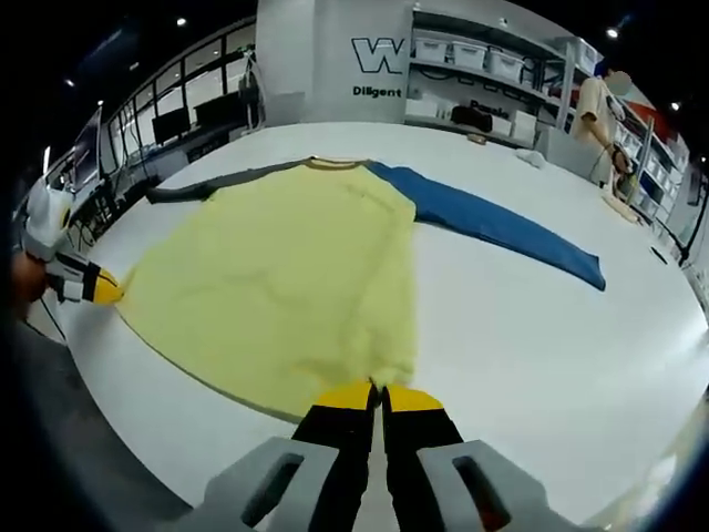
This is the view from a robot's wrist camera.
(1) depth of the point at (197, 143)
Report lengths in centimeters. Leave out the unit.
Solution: 144.6
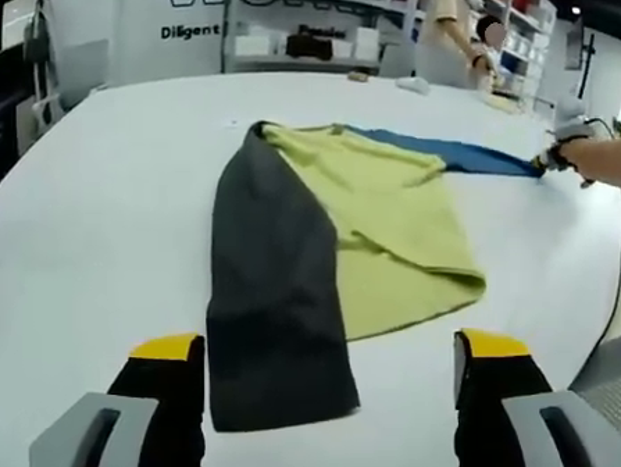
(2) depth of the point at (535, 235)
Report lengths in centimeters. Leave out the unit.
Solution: 30.3
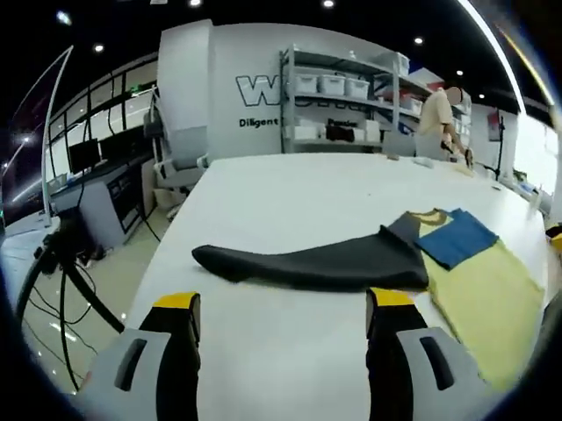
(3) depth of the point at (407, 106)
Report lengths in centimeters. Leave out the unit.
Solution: 217.0
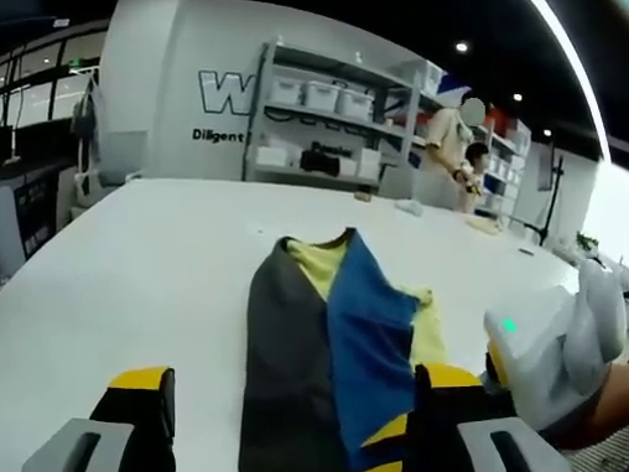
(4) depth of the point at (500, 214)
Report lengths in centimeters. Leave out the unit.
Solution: 356.7
